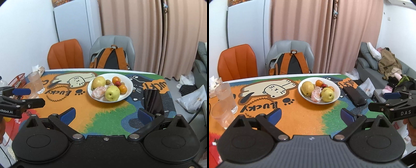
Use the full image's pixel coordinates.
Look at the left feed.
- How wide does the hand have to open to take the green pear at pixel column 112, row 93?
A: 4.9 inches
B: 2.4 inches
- B
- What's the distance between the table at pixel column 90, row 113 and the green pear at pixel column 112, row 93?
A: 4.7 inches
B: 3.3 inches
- A
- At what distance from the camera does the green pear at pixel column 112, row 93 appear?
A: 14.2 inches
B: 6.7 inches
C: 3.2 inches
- A
